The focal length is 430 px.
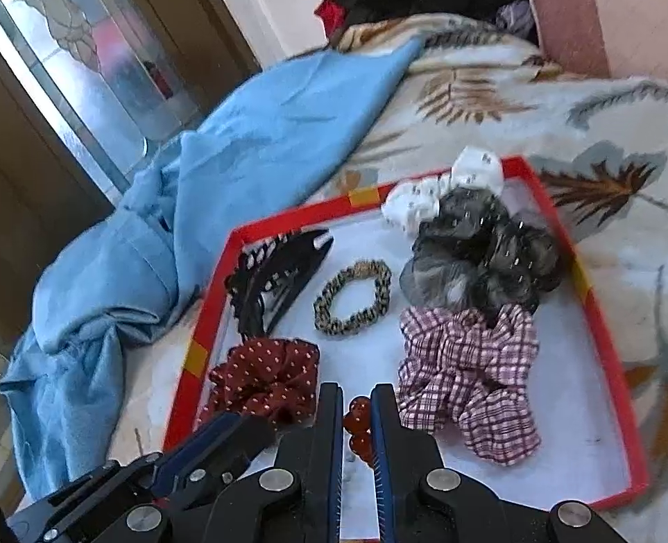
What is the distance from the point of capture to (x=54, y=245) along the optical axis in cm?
84.4

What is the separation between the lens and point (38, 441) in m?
0.338

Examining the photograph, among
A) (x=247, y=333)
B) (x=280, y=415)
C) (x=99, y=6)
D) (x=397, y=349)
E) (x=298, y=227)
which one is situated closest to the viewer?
(x=280, y=415)

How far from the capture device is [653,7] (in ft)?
1.077

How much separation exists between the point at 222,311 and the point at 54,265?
1.307ft

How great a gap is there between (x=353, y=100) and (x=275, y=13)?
79.5cm

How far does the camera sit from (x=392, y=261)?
308 millimetres

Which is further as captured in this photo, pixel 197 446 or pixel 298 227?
pixel 298 227

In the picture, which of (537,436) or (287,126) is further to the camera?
(287,126)

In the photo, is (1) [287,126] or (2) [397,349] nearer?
(2) [397,349]

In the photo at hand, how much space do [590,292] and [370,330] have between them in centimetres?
13.9

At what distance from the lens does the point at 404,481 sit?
7.7 centimetres

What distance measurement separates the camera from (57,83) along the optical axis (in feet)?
2.536

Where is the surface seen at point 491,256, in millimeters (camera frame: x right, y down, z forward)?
(85, -8, 220)

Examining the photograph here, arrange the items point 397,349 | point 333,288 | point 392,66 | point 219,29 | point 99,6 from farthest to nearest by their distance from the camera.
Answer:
point 219,29, point 99,6, point 392,66, point 333,288, point 397,349

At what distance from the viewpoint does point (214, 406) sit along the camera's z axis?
0.239 meters

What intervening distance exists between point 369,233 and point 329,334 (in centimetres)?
9.6

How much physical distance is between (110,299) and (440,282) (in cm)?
29.0

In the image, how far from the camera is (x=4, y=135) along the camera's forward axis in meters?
0.699

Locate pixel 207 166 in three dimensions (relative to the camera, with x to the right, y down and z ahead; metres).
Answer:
(-0.165, -0.137, 0.524)

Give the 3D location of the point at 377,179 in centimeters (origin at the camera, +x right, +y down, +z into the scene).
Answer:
(4.2, -8.9, 40.4)

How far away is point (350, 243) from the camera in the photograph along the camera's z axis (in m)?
0.339

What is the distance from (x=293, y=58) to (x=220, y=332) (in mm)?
559
